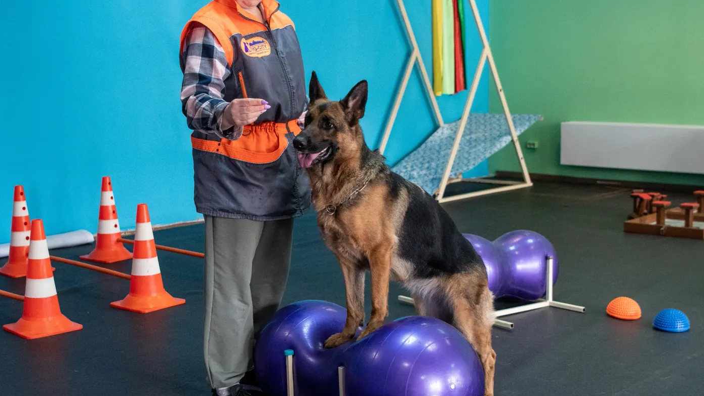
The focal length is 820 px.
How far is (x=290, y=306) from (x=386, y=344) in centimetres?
46

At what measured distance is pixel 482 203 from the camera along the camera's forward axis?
23.3ft

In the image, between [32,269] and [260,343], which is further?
[32,269]

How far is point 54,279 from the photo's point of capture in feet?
15.3

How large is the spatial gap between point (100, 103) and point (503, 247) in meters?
3.41

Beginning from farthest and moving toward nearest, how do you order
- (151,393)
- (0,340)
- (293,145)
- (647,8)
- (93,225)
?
(647,8), (93,225), (0,340), (151,393), (293,145)

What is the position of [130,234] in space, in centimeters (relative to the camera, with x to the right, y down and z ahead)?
(-166, 28, 612)

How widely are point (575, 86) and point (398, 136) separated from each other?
1.87 meters

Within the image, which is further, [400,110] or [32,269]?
[400,110]

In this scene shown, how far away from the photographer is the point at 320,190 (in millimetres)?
2565

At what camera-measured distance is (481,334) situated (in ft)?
9.04

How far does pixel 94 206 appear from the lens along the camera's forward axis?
606cm

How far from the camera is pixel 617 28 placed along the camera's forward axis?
7856mm

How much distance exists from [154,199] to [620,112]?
4507mm

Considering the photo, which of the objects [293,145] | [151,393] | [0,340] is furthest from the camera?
[0,340]

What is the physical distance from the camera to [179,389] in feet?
9.99

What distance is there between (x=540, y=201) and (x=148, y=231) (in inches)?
158

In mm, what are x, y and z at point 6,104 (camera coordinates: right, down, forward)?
(-2362, -642, 5523)

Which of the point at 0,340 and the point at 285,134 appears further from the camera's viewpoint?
the point at 0,340

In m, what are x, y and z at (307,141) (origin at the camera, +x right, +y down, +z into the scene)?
(-0.13, -0.17, 2.41)

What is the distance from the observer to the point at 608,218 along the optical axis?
634 centimetres

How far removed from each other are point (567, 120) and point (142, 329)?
5.71m

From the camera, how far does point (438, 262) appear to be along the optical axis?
8.84ft
